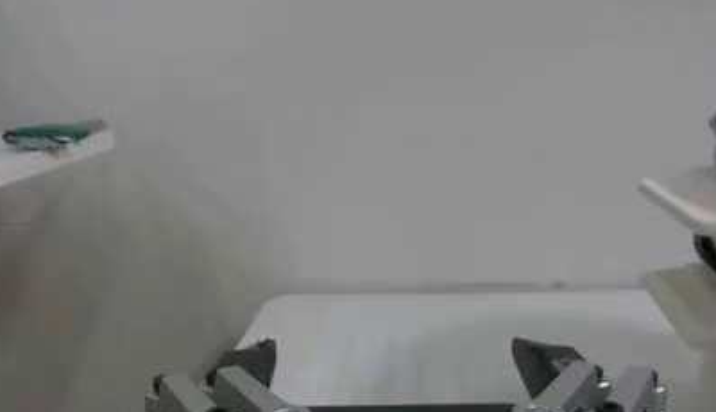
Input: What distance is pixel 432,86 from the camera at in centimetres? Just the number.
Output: 61.0
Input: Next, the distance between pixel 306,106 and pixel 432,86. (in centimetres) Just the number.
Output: 13.5
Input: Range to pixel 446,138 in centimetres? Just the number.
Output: 62.2
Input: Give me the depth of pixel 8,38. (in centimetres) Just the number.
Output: 66.6
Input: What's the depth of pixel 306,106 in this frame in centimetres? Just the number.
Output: 63.5
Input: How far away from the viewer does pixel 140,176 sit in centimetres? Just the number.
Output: 68.5
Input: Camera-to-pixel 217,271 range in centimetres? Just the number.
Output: 70.2
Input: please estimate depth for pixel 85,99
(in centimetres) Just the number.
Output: 67.0
